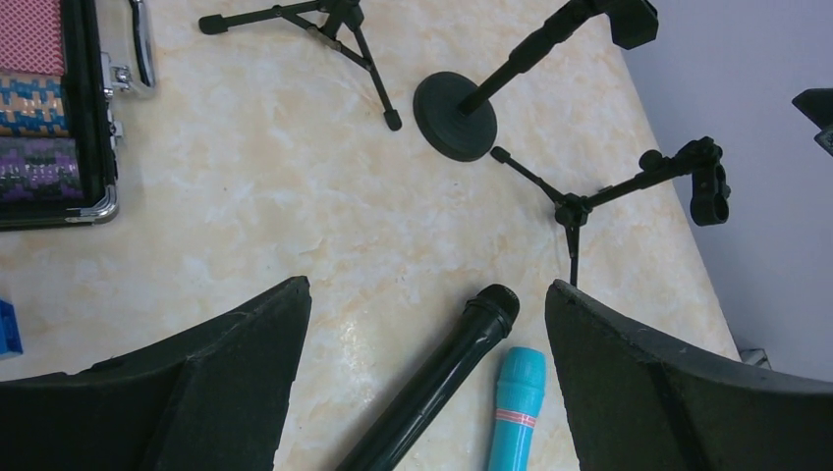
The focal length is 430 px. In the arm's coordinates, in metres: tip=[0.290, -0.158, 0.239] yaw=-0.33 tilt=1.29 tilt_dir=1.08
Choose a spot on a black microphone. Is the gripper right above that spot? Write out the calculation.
Black microphone: pixel (481, 329)
Where the gripper would land: (281, 352)
Gap right in the picture ≈ 0.167 m
Gap up in the picture ≈ 0.027 m
Picture right, in the arm's axes = (cos(yaw), sin(yaw)) = (cos(-0.33), sin(-0.33)) = (0.946, -0.324)
Picture up, in the arm's axes = (-sin(yaw), cos(yaw)) = (0.324, 0.946)
Move = gap right * picture right + gap up * picture up = 0.167 * (0.946, -0.324) + 0.027 * (0.324, 0.946) = (0.167, -0.029) m
New position = tip + move = (0.290, -0.158) + (0.167, -0.029) = (0.457, -0.187) m
Length of the move = sqrt(0.167^2 + (-0.029)^2) = 0.169 m
Lined up (within 0.02 m)? 0.169 >= 0.02, so no
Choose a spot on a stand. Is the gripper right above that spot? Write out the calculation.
Stand: pixel (455, 117)
Where the gripper would land: (281, 352)
Gap right in the picture ≈ 0.152 m
Gap up in the picture ≈ 0.262 m
Picture right, in the arm's axes = (cos(yaw), sin(yaw)) = (cos(-0.33), sin(-0.33)) = (0.946, -0.324)
Picture up, in the arm's axes = (-sin(yaw), cos(yaw)) = (0.324, 0.946)
Move = gap right * picture right + gap up * picture up = 0.152 * (0.946, -0.324) + 0.262 * (0.324, 0.946) = (0.229, 0.199) m
New position = tip + move = (0.290, -0.158) + (0.229, 0.199) = (0.519, 0.041) m
Length of the move = sqrt(0.229^2 + 0.199^2) = 0.303 m
Lined up (within 0.02 m)? 0.303 >= 0.02, so no
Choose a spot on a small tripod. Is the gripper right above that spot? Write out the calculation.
Small tripod: pixel (218, 22)
Where the gripper would land: (281, 352)
Gap right in the picture ≈ -0.094 m
Gap up in the picture ≈ 0.270 m
Picture right, in the arm's axes = (cos(yaw), sin(yaw)) = (cos(-0.33), sin(-0.33)) = (0.946, -0.324)
Picture up, in the arm's axes = (-sin(yaw), cos(yaw)) = (0.324, 0.946)
Move = gap right * picture right + gap up * picture up = -0.094 * (0.946, -0.324) + 0.270 * (0.324, 0.946) = (-0.001, 0.286) m
New position = tip + move = (0.290, -0.158) + (-0.001, 0.286) = (0.289, 0.128) m
Length of the move = sqrt((-0.001)^2 + 0.286^2) = 0.286 m
Lined up (within 0.02 m)? 0.286 >= 0.02, so no
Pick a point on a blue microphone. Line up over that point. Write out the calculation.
Blue microphone: pixel (522, 382)
Where the gripper would land: (281, 352)
Gap right in the picture ≈ 0.215 m
Gap up in the picture ≈ -0.018 m
Picture right, in the arm's axes = (cos(yaw), sin(yaw)) = (cos(-0.33), sin(-0.33)) = (0.946, -0.324)
Picture up, in the arm's axes = (-sin(yaw), cos(yaw)) = (0.324, 0.946)
Move = gap right * picture right + gap up * picture up = 0.215 * (0.946, -0.324) + (-0.018) * (0.324, 0.946) = (0.198, -0.087) m
New position = tip + move = (0.290, -0.158) + (0.198, -0.087) = (0.488, -0.245) m
Length of the move = sqrt(0.198^2 + (-0.087)^2) = 0.216 m
Lined up before moving (within 0.02 m)? 0.216 >= 0.02, so no
